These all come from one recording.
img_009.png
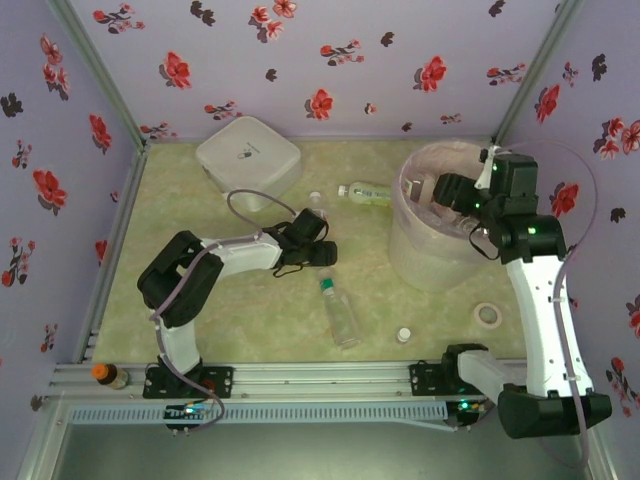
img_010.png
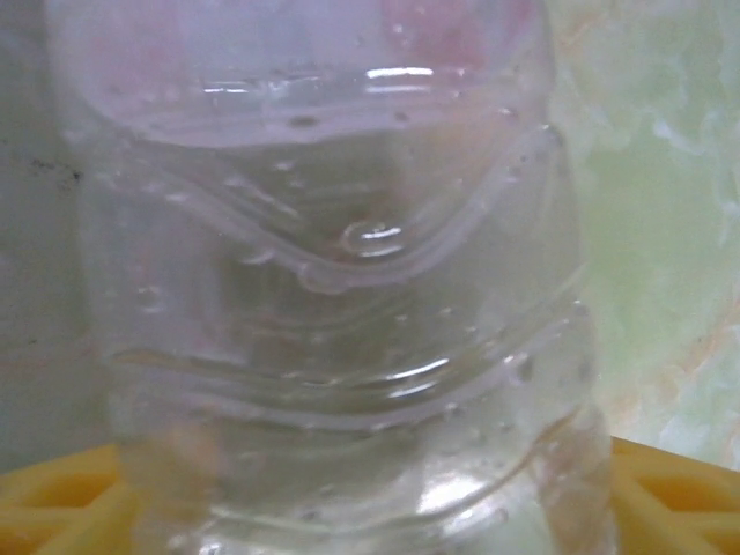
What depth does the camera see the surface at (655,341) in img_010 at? about 5 inches
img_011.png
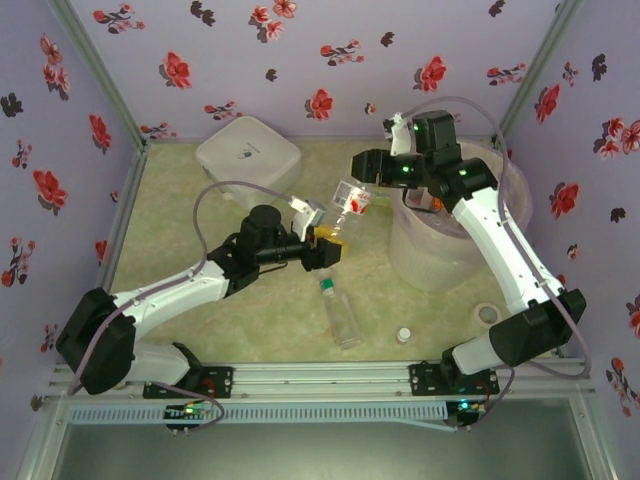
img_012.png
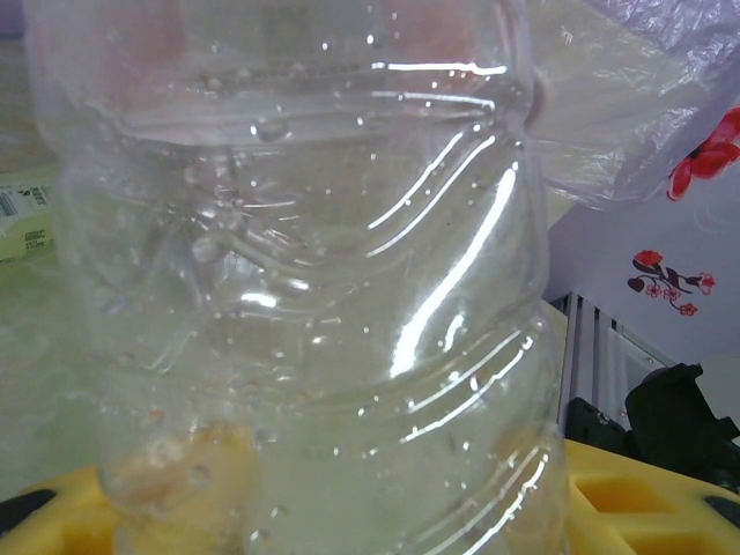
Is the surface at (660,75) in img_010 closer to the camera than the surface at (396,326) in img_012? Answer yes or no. yes
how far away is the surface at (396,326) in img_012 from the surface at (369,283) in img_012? about 1 inch
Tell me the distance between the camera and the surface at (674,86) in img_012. about 5 inches
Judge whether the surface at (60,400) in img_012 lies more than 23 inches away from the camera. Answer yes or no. no
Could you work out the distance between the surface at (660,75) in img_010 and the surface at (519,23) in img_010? about 2 inches
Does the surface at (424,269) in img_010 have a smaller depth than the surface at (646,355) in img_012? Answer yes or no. yes
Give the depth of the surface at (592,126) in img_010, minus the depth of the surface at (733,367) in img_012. -8 inches
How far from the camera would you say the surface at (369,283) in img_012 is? about 7 inches
